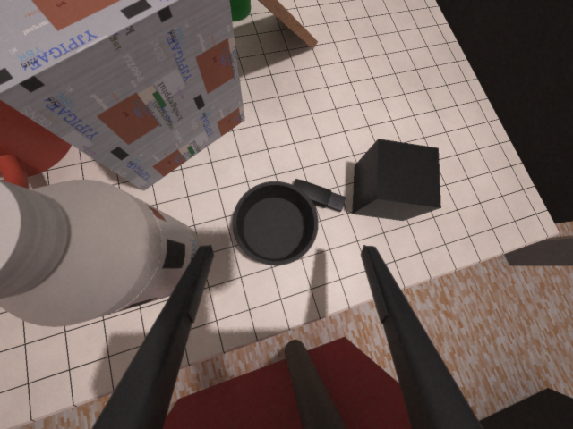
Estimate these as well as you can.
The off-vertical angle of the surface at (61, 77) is 0 degrees.
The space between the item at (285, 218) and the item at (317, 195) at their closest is 0.004 metres.
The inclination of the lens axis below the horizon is 76 degrees.
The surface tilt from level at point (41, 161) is 86 degrees.
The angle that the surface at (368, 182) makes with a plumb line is 0 degrees.
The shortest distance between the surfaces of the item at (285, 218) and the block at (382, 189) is 0.035 metres.
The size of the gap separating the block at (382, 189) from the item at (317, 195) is 0.007 metres.
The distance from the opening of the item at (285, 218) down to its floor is 0.021 metres.
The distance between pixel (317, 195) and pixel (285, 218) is 0.030 metres.
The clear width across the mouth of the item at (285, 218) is 0.049 metres.
